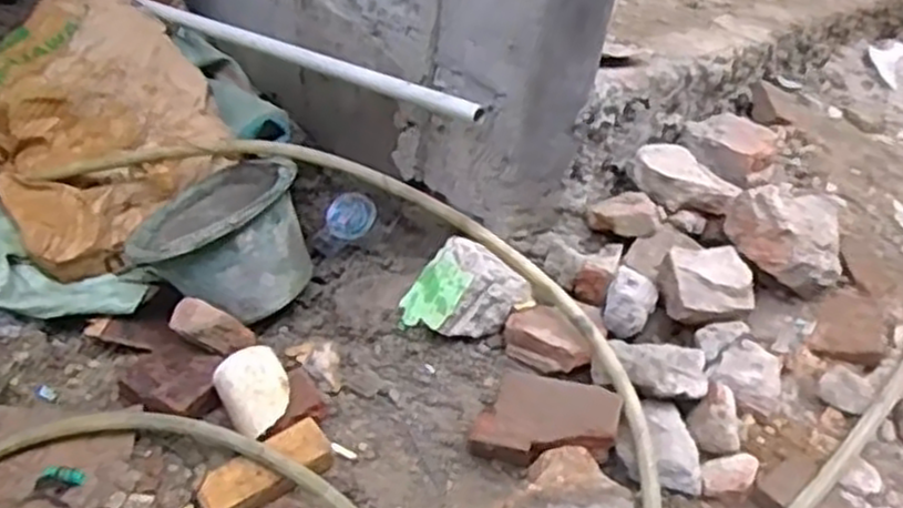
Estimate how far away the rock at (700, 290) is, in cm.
113.5
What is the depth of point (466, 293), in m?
1.103
